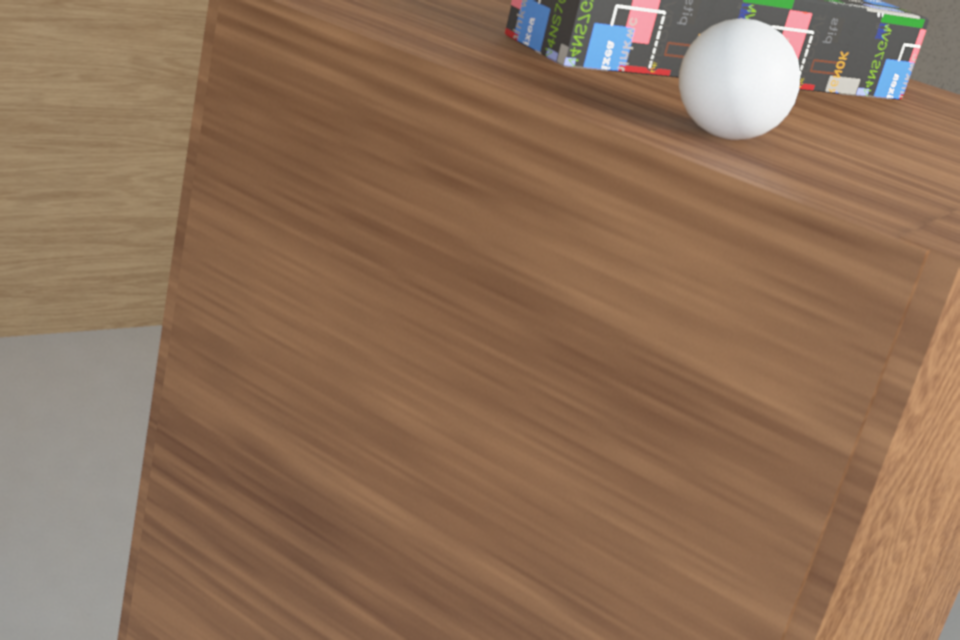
<question>Please tell me whether the spot at pixel (221,487) or the ball located at (739,79) is farther from the camera.</question>
<answer>The spot at pixel (221,487).</answer>
<question>Depth of the spot at pixel (19,222) from the viewer (m)? Round it.</question>
<answer>Approx. 3.12 m.</answer>
<question>The spot at pixel (93,264) vs the spot at pixel (145,499): is the first one nearer the camera? Reply YES or NO.</question>
<answer>NO.</answer>
<question>Does the camera see the spot at pixel (139,468) at a greater distance than the spot at pixel (811,417)? Reply YES or NO.</question>
<answer>YES.</answer>
<question>Estimate the true distance between the spot at pixel (93,264) and the ball located at (739,79). Report lengths in m. Round it.</question>
<answer>Approx. 3.05 m.</answer>
<question>Give me the depth of the spot at pixel (462,330). Report lengths in m. Round it.</question>
<answer>Approx. 0.46 m.</answer>
<question>How far from the spot at pixel (145,499) is the spot at pixel (811,417) (m)? Round it.</question>
<answer>Approx. 0.31 m.</answer>
<question>If I drew a straight line from the spot at pixel (221,487) to the spot at pixel (19,222), how long would it be (m)? Round it.</question>
<answer>Approx. 2.77 m.</answer>
